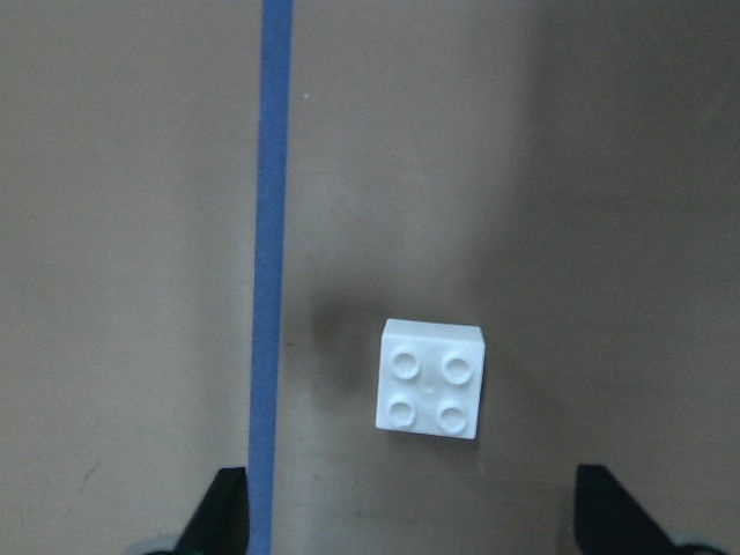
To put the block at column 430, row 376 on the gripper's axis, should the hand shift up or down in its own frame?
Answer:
up
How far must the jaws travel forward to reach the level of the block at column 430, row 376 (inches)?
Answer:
0.5 in
